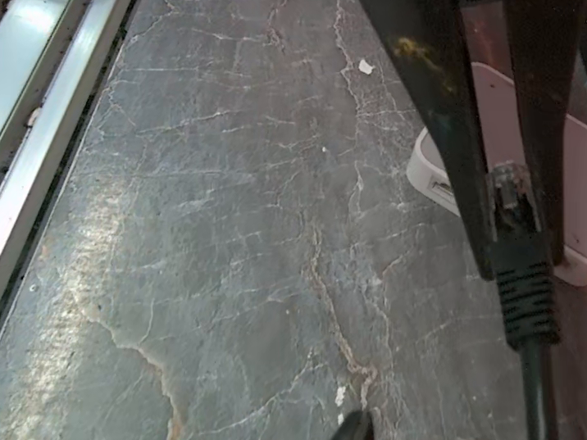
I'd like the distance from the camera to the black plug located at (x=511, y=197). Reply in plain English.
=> The black plug located at (x=511, y=197) is at a depth of 0.12 m.
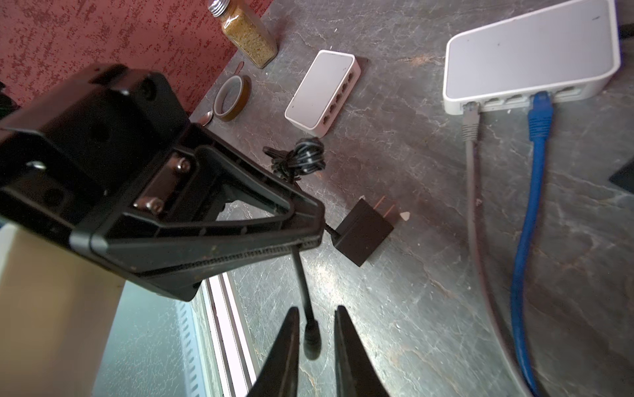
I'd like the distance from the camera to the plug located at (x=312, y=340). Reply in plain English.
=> The plug located at (x=312, y=340) is at a depth of 0.10 m.
